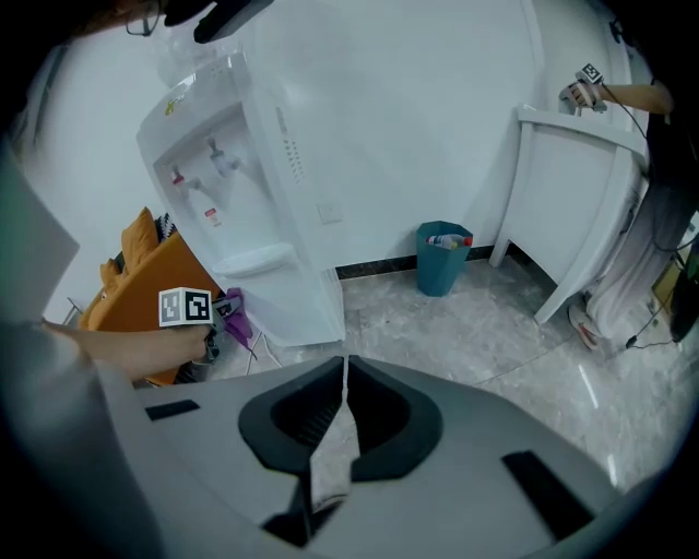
| the surface at (206, 340) depth (from camera) | 243 mm |
| the surface at (212, 282) observed depth | 739 mm |
| depth difference (the surface at (321, 290) farther than the surface at (222, 193)) | 171 mm |
| distance from camera to the surface at (400, 175) | 545 mm |
| the surface at (411, 168) camera distance | 528 mm |
| the surface at (431, 343) camera depth | 570 mm |
